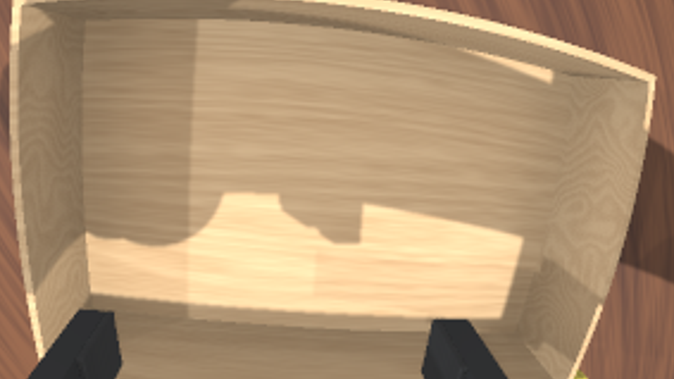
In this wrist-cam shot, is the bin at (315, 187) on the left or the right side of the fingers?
Pretty sure it's right.
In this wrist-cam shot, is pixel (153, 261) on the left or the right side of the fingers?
Pretty sure it's left.
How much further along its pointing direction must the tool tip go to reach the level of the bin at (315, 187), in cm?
7.6 centimeters ahead.
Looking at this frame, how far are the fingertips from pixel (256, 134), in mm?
92 millimeters away.
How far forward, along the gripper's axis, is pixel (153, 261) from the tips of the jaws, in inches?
2.9 inches in the pointing direction.
